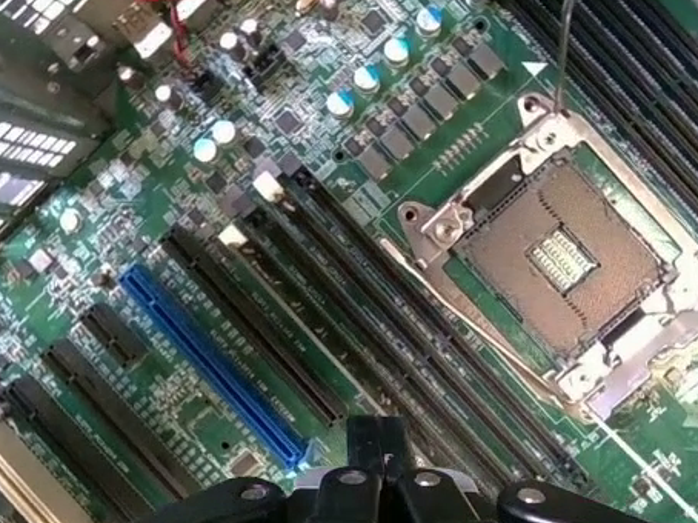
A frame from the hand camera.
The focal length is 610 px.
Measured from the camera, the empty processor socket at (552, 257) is 21 centimetres away.
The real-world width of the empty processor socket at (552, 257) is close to 6 centimetres.
